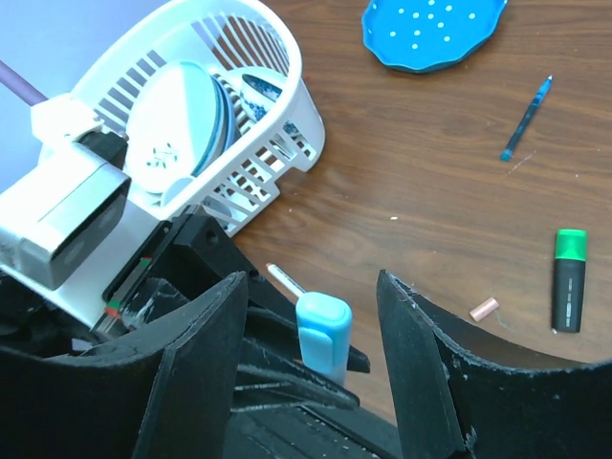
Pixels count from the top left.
- From the camera, which is not to the right of the other, the pink cap at (483, 309) or the light-blue cap at (323, 335)?
A) the light-blue cap
B) the pink cap
- A
- Reading this photo left to right like a line of text, which comes first, the slim blue pen at (526, 119) or the light-blue cap at (323, 335)?
A) the slim blue pen
B) the light-blue cap
- B
- Which vertical edge of the picture, right or left, is furthest from the pink cap at (483, 309)?
A) right
B) left
- B
